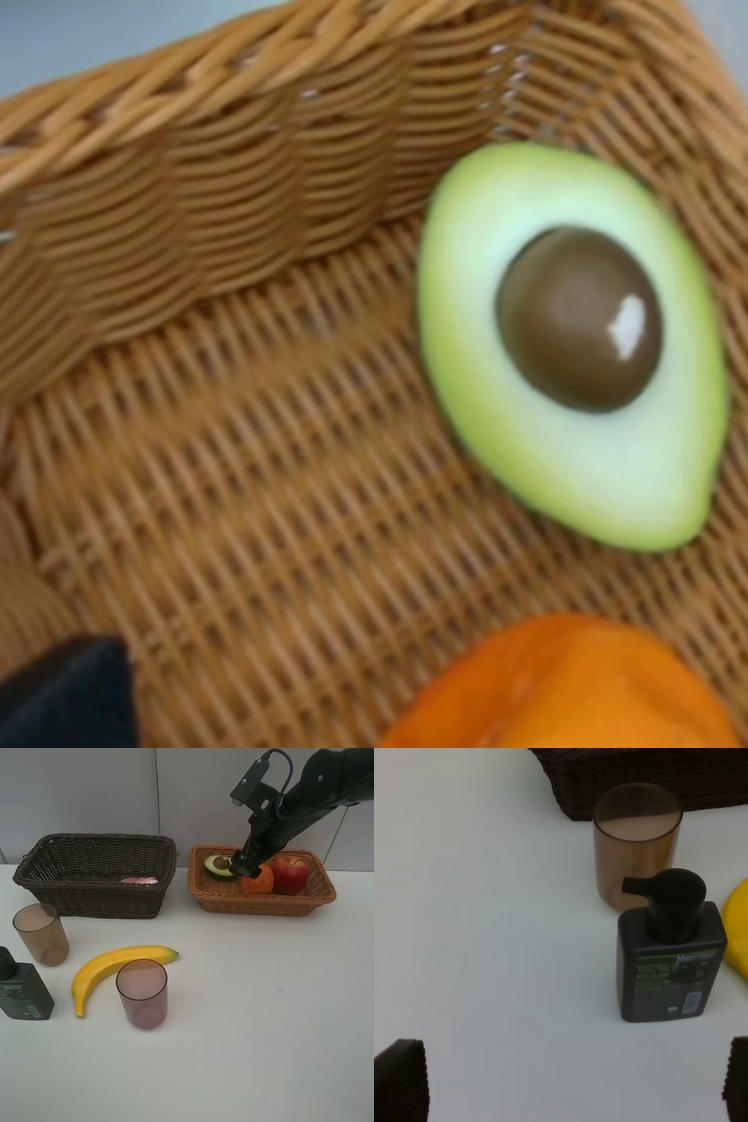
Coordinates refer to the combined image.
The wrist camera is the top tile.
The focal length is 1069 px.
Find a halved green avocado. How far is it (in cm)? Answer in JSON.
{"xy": [578, 344], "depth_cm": 19.9}
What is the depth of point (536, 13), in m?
0.21
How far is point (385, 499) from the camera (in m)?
0.23
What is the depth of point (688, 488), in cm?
21.1
